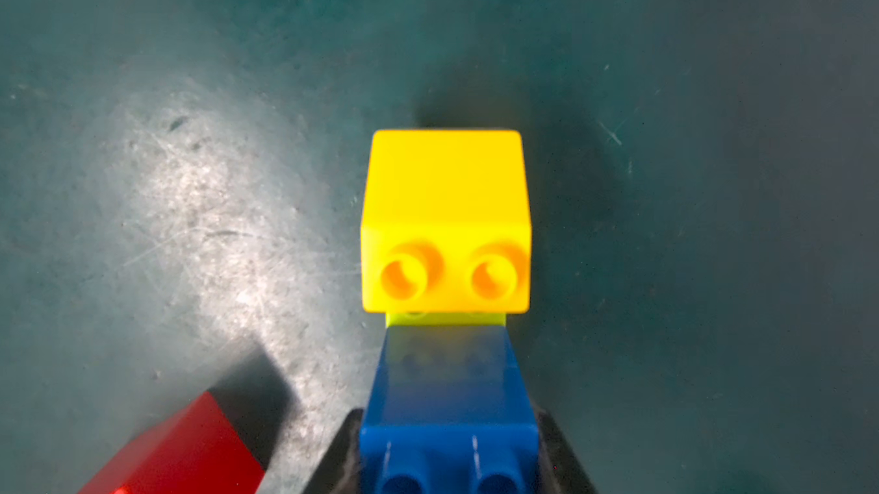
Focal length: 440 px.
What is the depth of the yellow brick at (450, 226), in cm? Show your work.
Physical span ≈ 3.6 cm
Edge pixels: (361, 226), (531, 226)
Span in pixels = 531 − 361 = 170 px
Depth = focal length × physical span ÷ span in pixels = 440 × 3.6 ÷ 170 = 9.3 cm
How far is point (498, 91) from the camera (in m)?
0.134
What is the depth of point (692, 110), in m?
0.136
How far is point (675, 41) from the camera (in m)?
0.134
